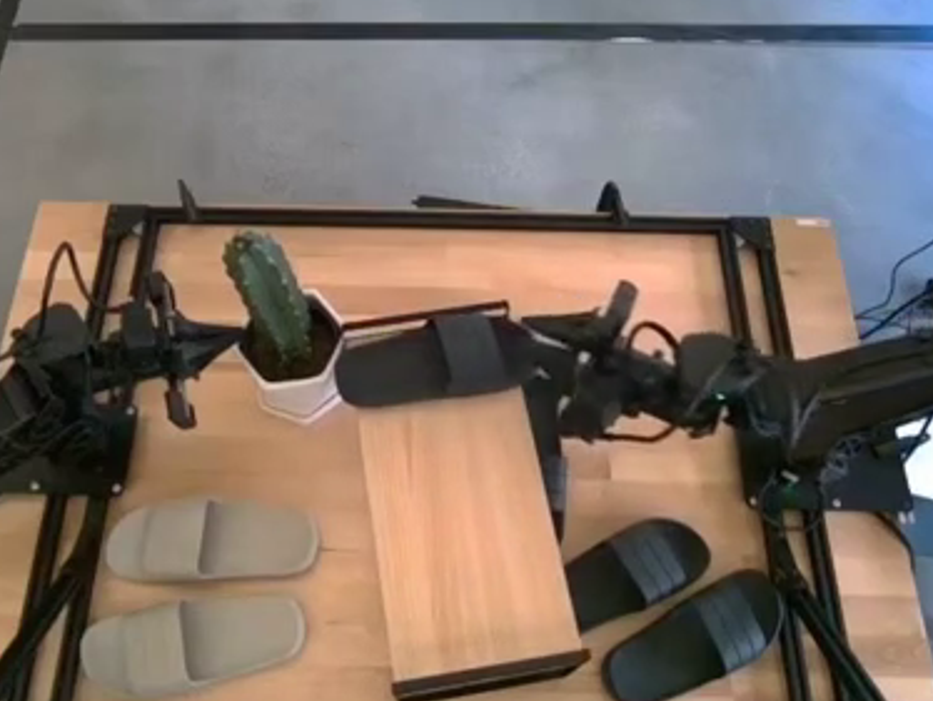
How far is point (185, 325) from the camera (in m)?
0.901
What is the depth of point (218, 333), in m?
0.912
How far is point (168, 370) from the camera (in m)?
0.899
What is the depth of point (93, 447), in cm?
96.3
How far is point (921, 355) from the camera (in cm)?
71.1
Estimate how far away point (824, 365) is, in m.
0.754
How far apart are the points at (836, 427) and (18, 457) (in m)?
0.933
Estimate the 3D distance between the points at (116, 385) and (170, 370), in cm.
7.0
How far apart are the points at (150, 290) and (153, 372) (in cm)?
9.5
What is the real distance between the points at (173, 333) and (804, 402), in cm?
67.0
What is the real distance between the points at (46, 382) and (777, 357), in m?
0.751
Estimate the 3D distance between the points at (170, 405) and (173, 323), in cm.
10.5
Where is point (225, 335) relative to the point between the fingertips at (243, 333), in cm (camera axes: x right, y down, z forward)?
-1.8, 0.3, -1.1
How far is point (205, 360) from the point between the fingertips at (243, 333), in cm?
5.4
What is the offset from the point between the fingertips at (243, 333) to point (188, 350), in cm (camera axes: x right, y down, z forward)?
-5.3, 2.0, -3.5
